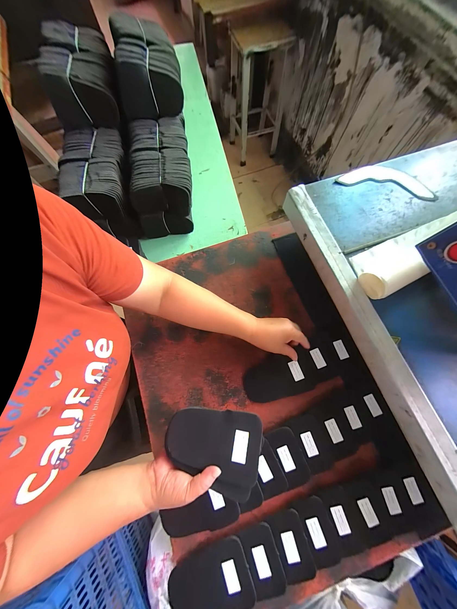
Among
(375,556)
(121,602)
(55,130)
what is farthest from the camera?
(55,130)

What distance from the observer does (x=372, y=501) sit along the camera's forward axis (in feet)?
1.187

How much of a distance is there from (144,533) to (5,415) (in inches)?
45.96

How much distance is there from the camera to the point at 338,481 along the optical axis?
0.374m

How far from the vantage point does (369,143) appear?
1.049 m

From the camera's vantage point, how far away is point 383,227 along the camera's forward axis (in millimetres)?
402

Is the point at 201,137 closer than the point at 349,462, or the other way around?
the point at 349,462

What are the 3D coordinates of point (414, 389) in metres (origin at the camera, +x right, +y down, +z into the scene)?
(0.287, 0.131, 0.308)

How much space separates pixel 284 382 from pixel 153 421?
290mm

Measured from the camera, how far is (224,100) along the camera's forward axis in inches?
61.67

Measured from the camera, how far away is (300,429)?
0.400 meters

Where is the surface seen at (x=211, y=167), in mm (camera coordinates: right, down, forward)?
(-61, -489, 711)

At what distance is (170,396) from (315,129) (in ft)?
5.789

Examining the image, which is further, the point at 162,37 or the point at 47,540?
the point at 162,37

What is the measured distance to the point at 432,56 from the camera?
0.712m

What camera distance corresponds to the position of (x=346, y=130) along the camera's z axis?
3.695 feet

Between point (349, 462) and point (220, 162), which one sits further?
point (220, 162)

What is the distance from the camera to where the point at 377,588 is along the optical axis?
68.3cm

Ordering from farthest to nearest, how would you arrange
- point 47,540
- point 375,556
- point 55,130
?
point 55,130 → point 375,556 → point 47,540

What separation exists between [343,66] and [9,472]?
1.765 meters

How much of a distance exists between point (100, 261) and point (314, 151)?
5.594 feet

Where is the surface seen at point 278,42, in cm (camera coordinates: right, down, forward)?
(25.9, -136.2, 103.5)

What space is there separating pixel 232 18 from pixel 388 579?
2.493 m
